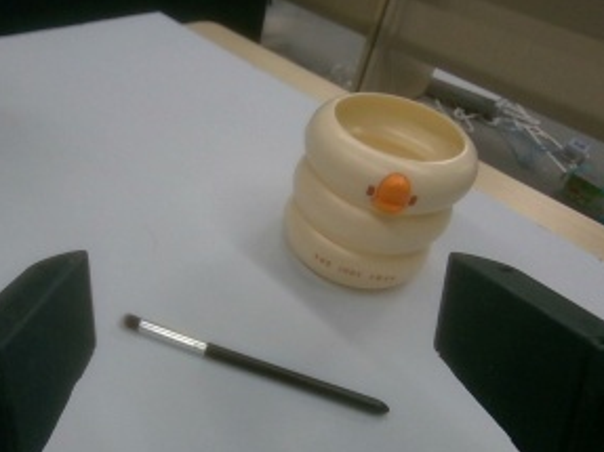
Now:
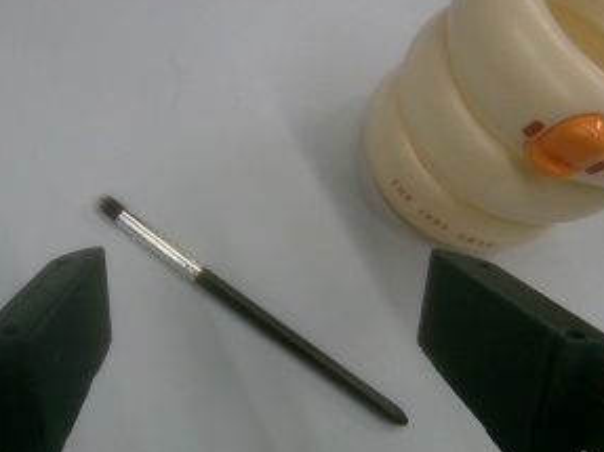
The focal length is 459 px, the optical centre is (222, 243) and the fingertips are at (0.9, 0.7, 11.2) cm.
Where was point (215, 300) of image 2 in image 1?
[222, 364]
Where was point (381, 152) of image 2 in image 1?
[301, 242]
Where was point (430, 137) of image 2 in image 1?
[324, 220]
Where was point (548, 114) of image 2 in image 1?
[373, 181]
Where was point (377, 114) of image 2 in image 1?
[291, 222]
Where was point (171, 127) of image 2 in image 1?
[158, 263]
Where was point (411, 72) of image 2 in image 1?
[300, 190]
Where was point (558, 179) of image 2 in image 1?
[402, 216]
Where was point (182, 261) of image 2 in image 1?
[191, 342]
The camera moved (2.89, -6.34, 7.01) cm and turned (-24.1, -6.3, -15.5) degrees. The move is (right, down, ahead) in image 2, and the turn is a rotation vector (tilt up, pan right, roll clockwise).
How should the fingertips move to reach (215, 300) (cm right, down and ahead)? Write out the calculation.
Match in image 1: (222, 364)
Lens distortion: small
Corrected for the turn = (222, 364) rotated by (24.1, 6.3, 15.5) degrees = (266, 172)
Shift in y = 172 - 300 = -128 px
Pixels from centre = 172 - 243 = -71 px
Depth = (focal length · move down - pixels from centre · move ahead) / shift = (459 · (-6.34) - (-71) · 7.01) / (-128) = (-2910.06 - (-497.71)) / (-128) = -2412.35 / (-128) = 18.8 cm
Right of the camera = (x - centre x) · depth / focal length = (215 - 222) · 18.8 / 459 = -0.3 cm
Down from the camera = (y - centre y) · depth / focal length = (300 - 243) · 18.8 / 459 = 2.3 cm
From the fingertips = (right, down, depth) - fingertips = (-0.3, 2.3, 18.8) - (0.9, 0.7, 11.2) = (-1.2, 1.6, 7.6) cm
Is that point where the fingertips would close? no
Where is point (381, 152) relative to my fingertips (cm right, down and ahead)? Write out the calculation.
Match in image 1: (301, 242)
Lens distortion: small
Corrected for the turn = (301, 242) rotated by (24.1, 6.3, 15.5) degrees = (389, 69)
Shift in y = 69 - 152 = -83 px
Pixels from centre = 69 - 243 = -174 px
Depth = (focal length · move down - pixels from centre · move ahead) / shift = (459 · (-6.34) - (-174) · 7.01) / (-83) = (-2910.06 - (-1219.74)) / (-83) = -1690.32 / (-83) = 20.4 cm
Right of the camera = (x - centre x) · depth / focal length = (381 - 222) · 20.4 / 459 = 7.1 cm
Down from the camera = (y - centre y) · depth / focal length = (152 - 243) · 20.4 / 459 = -4.0 cm
From the fingertips = (right, down, depth) - fingertips = (7.1, -4.0, 20.4) - (0.9, 0.7, 11.2) = (6.2, -4.7, 9.2) cm
Is that point where the fingertips would close? no
